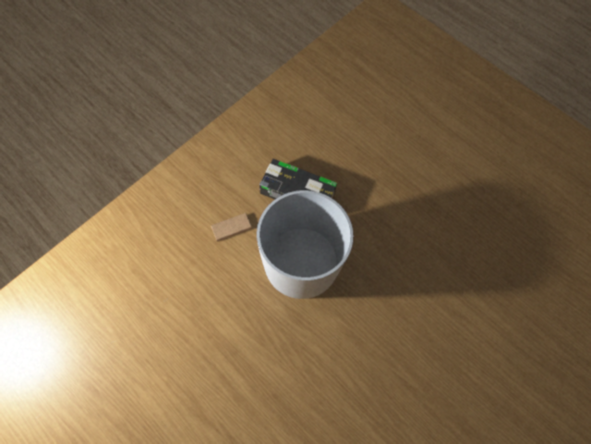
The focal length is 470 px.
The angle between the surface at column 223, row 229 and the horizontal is 0 degrees.
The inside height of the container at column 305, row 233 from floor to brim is 10 cm.
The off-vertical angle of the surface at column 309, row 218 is 3 degrees.
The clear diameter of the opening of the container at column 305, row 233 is 10 cm.
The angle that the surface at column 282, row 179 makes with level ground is 0 degrees.
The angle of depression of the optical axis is 67 degrees.
